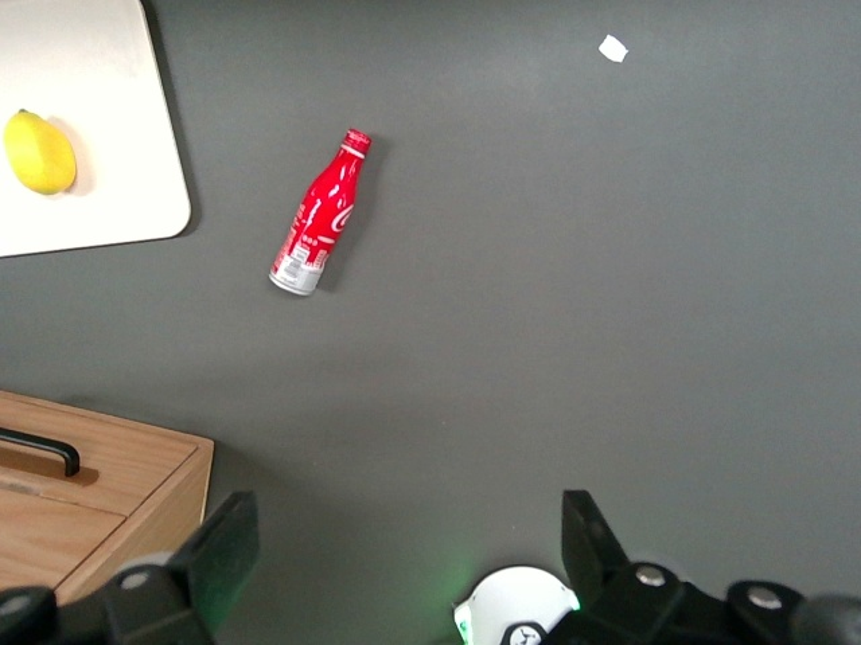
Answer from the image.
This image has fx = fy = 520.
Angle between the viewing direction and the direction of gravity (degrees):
15 deg
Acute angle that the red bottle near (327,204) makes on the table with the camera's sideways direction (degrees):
62 deg
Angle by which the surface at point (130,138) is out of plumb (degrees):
90 deg
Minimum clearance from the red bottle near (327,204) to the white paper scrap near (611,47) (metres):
0.262m
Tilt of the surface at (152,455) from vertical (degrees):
6 deg
